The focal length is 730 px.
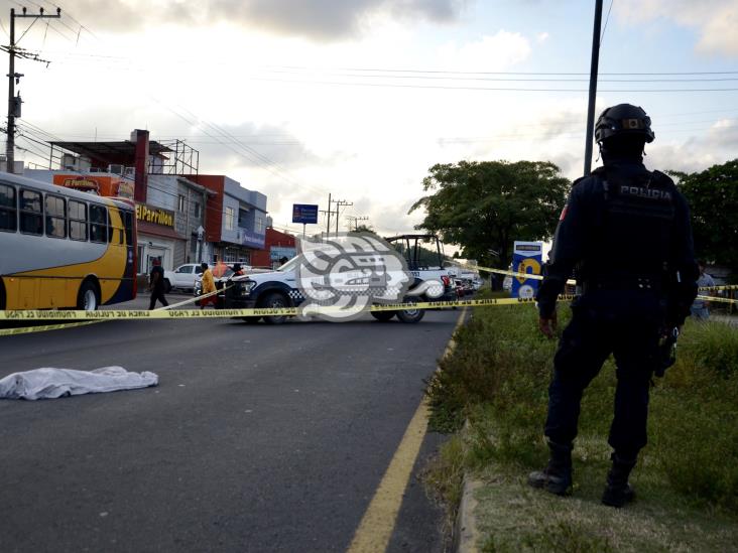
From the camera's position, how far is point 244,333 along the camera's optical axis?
48.0 ft

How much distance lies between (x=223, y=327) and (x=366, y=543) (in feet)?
43.2

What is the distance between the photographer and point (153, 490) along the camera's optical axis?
4.22m

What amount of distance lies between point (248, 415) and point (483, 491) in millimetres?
3099

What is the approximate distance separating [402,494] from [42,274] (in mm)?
13968

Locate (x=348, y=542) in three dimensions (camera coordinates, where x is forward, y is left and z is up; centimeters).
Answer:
(355, 10, -130)

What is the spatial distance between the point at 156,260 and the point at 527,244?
497 inches

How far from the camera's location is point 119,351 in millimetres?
11164

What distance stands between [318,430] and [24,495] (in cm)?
237

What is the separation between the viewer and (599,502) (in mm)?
3660

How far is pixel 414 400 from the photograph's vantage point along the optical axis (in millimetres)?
7492

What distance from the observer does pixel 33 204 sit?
16.0 m

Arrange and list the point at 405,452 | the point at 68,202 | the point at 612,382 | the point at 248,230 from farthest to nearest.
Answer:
the point at 248,230, the point at 68,202, the point at 612,382, the point at 405,452

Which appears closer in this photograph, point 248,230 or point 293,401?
point 293,401

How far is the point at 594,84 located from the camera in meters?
14.1

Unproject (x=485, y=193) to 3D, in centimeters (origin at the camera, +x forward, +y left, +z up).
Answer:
(4872, -777, 552)

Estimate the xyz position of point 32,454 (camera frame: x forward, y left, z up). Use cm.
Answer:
(494, 227, -121)

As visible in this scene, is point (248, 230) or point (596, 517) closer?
point (596, 517)

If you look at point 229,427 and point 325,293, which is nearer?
point 229,427

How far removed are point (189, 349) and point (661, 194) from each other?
30.0 ft

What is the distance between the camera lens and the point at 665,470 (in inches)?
158

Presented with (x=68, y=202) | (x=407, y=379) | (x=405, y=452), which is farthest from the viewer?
(x=68, y=202)

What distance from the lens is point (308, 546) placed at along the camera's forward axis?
347 centimetres
